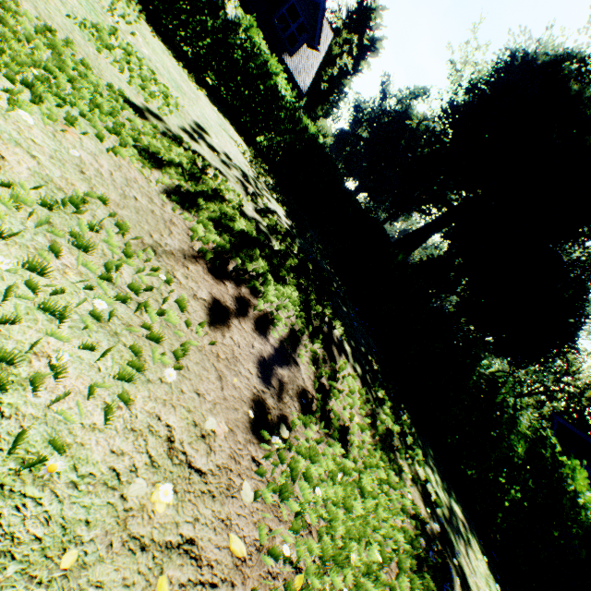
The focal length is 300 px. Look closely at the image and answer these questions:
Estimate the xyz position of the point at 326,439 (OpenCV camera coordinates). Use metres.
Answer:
(0.31, 1.44, 2.97)

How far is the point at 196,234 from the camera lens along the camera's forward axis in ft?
10.2

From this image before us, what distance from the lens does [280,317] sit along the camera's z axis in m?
3.75

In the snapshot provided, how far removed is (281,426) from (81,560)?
4.65 ft

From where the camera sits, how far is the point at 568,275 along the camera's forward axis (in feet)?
121

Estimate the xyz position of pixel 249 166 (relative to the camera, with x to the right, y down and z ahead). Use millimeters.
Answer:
(-1252, -3528, 8094)

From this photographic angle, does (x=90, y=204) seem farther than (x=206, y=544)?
Yes

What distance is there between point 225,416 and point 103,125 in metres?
3.17

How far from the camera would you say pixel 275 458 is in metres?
2.15

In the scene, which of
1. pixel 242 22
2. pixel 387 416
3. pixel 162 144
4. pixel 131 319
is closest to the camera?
pixel 131 319

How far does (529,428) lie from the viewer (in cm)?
663

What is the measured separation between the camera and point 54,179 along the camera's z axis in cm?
202

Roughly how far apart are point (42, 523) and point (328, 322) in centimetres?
453

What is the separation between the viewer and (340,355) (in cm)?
491

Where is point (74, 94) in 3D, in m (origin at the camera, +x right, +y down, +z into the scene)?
(-2.11, -1.92, 2.82)

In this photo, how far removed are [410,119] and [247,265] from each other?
65.4 metres

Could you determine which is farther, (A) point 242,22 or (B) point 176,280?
(A) point 242,22

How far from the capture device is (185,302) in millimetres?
2430

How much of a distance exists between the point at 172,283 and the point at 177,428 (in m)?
1.08

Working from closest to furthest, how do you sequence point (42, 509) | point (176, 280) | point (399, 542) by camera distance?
1. point (42, 509)
2. point (176, 280)
3. point (399, 542)

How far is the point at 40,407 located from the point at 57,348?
26 centimetres

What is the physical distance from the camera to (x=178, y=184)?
3.54 meters

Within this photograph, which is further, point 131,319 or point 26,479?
point 131,319
